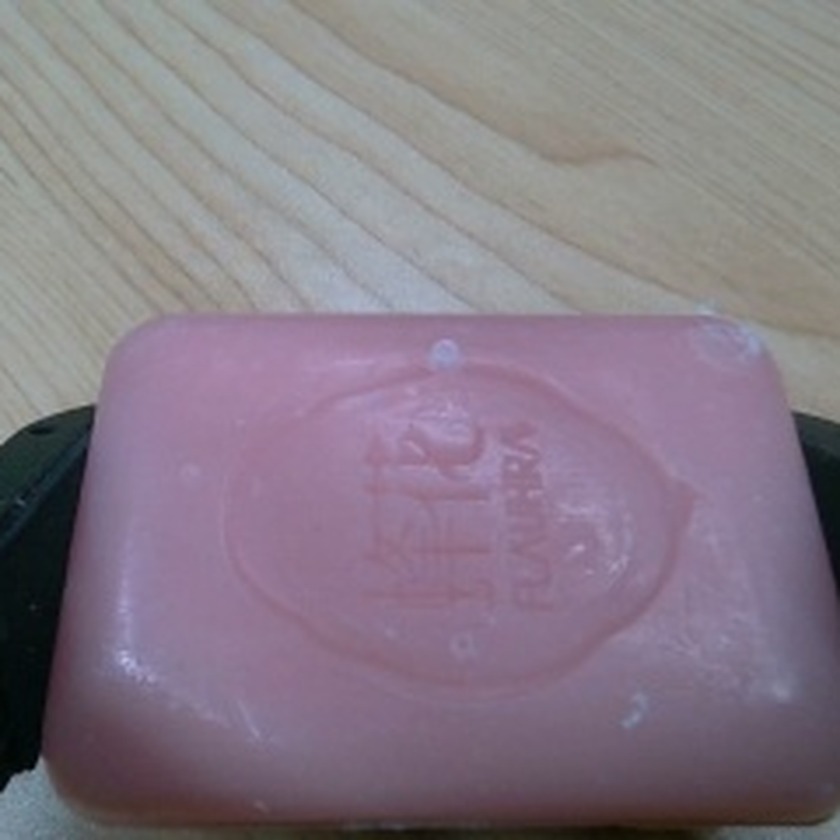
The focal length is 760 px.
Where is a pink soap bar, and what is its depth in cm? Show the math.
Pixel: (449, 607)
Opposite edges: (71, 570), (827, 570)
Size in pixels = 827 - 71 = 756 px
Actual size ≈ 7.3 cm
Depth = focal length · actual size / size in pixels = 760 · 7.3 / 756 = 7.3 cm
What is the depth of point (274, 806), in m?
0.06
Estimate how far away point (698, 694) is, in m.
0.07
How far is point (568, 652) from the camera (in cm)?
6.7
